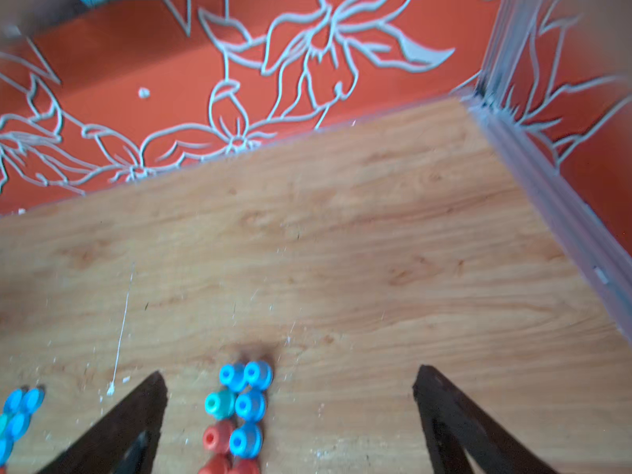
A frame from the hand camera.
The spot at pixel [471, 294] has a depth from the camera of 30.4 centimeters.
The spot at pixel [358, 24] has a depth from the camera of 39.7 centimeters.
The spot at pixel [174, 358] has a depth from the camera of 32.0 centimeters.
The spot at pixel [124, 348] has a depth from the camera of 33.7 centimeters.
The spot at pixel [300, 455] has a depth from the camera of 25.4 centimeters.
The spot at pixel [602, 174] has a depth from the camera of 34.7 centimeters.
